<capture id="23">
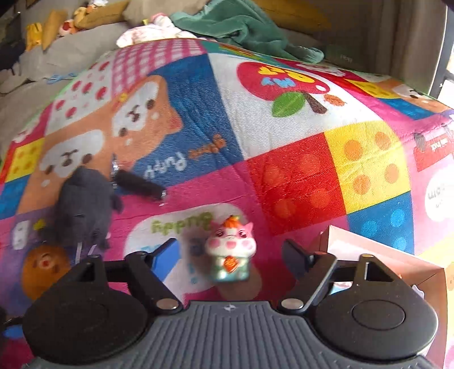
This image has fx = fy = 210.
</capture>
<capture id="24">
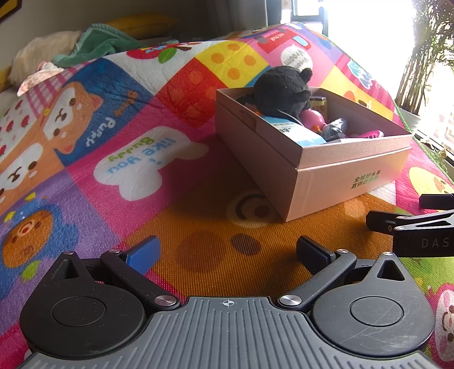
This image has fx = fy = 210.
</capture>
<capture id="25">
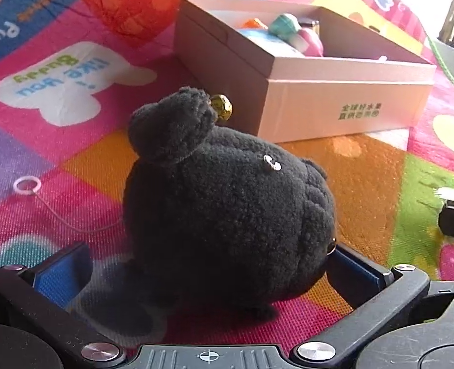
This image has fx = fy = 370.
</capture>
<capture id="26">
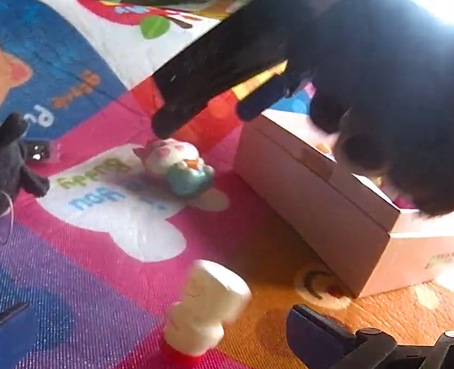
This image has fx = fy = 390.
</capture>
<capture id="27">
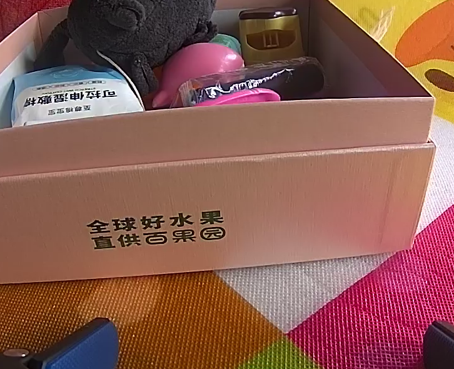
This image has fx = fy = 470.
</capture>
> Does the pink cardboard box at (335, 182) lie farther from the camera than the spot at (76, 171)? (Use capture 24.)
no
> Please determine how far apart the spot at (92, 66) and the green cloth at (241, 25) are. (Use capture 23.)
approx. 45.8 cm
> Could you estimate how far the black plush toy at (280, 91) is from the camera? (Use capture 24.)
approx. 23.0 cm
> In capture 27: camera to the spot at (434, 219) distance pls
approx. 20.1 cm
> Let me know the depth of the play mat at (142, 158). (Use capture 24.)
approx. 26.1 cm
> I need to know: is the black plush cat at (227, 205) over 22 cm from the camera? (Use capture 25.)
no
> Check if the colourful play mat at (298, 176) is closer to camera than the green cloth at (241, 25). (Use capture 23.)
yes
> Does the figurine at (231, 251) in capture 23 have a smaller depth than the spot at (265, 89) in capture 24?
yes
